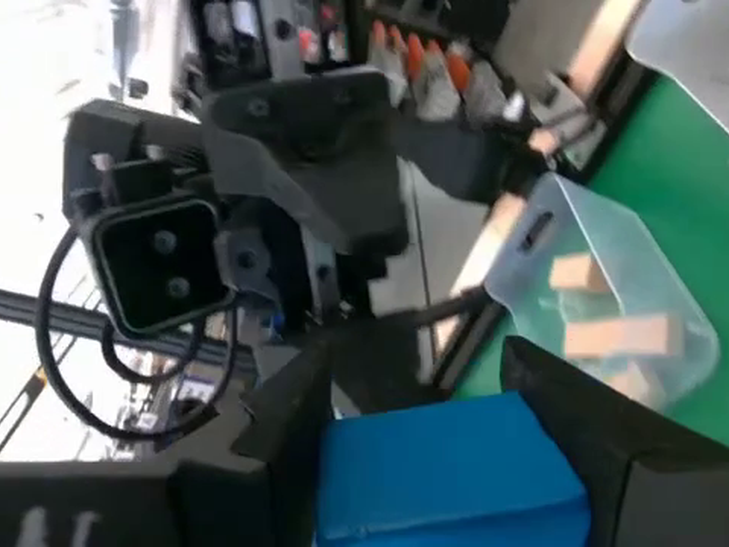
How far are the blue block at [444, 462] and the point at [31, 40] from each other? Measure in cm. 392.3
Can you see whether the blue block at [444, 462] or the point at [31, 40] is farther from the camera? point at [31, 40]
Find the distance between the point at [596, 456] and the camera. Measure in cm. 6.6
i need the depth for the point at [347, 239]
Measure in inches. 4.1
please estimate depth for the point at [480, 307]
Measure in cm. 61.1
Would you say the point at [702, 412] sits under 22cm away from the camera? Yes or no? no
